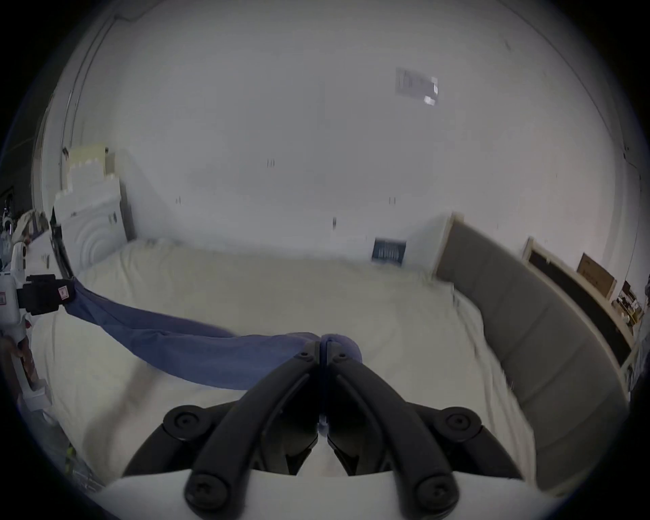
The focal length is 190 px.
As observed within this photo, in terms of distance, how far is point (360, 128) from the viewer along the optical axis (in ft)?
2.412

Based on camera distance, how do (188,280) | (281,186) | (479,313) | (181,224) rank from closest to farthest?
(479,313)
(188,280)
(281,186)
(181,224)

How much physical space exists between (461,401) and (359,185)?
90.6 centimetres

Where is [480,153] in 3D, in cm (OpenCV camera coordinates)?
(83.4, -57.4, 70.1)

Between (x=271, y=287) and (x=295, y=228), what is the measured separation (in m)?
0.396

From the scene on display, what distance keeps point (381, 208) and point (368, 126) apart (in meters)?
0.401

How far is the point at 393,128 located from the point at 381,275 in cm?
68.3

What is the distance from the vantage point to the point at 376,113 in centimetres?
69.5

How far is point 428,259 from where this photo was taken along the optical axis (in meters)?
1.004

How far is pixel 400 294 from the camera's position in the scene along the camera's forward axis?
2.230 ft

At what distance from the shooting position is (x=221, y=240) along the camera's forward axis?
3.345ft

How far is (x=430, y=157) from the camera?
2.498 ft

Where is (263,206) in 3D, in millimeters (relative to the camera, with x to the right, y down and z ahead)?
(-316, -274, 927)

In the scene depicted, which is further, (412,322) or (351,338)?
(412,322)

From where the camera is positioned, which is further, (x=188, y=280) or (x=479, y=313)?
(x=188, y=280)

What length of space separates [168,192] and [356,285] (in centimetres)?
123.6

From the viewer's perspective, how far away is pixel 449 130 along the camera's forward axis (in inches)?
26.77

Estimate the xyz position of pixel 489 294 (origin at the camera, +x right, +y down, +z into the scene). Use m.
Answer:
(0.551, 0.114, 0.487)

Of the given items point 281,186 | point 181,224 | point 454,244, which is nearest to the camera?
point 454,244

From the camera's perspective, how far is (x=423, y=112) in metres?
0.661

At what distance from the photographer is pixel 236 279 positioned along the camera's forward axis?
701 millimetres

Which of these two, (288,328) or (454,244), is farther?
(454,244)

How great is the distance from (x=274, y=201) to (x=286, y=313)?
59.3cm
